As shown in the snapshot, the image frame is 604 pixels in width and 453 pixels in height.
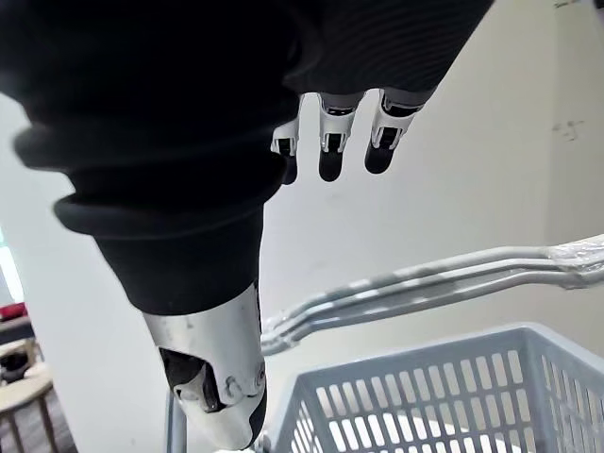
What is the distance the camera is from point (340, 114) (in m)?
0.140

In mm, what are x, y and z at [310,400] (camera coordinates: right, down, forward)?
(16, 172, 299)

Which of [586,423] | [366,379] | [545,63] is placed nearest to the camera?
[586,423]

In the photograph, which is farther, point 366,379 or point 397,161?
point 397,161

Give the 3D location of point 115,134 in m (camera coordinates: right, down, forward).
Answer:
(-0.031, -0.018, 0.050)

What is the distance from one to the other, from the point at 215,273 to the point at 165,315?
1.9 centimetres

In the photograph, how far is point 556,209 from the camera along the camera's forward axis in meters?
0.560

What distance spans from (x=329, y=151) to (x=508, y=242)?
21.72 inches

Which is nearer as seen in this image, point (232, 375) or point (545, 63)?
point (232, 375)

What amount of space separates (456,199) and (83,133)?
630 mm

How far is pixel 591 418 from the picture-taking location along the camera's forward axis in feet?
0.638

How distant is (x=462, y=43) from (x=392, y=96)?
3.4 cm

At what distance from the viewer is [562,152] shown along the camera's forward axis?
559mm

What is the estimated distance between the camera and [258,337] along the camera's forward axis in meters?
0.088

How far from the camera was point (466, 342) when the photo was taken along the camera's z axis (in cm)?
25.8

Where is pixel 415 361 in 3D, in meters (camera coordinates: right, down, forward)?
(0.115, 0.119, 0.270)

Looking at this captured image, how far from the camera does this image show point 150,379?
1.874 feet

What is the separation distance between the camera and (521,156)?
0.560m

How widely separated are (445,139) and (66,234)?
78.4 centimetres

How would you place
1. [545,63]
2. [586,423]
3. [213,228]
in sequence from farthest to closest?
[545,63] → [586,423] → [213,228]

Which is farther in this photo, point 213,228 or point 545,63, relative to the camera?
point 545,63

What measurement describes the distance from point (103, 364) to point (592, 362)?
72.1cm

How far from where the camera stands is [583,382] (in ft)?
0.652
